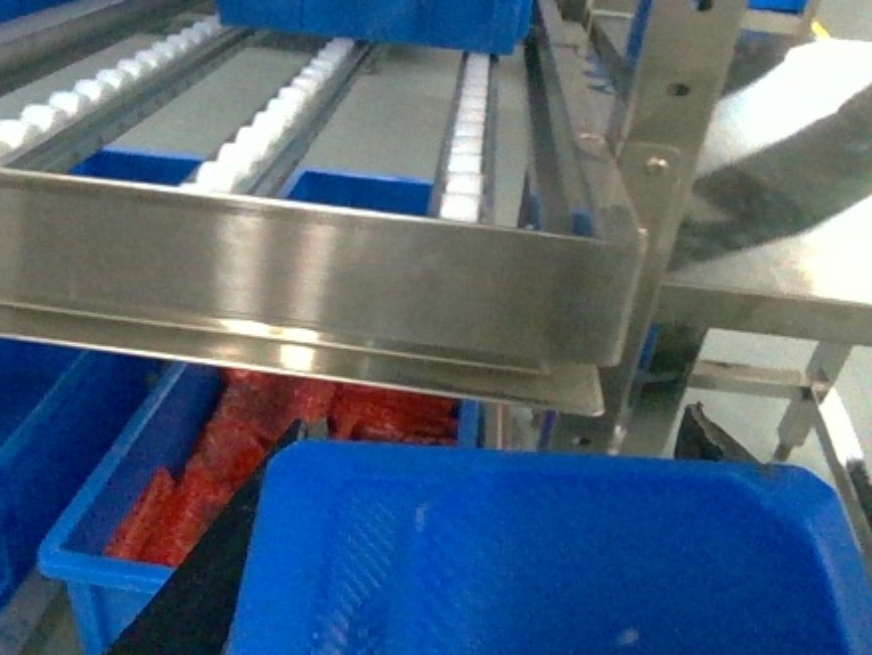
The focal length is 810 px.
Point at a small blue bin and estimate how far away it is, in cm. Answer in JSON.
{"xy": [576, 614], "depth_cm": 6.2}
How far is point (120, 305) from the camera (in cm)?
40.5
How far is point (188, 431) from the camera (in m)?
0.923
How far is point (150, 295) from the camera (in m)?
0.397
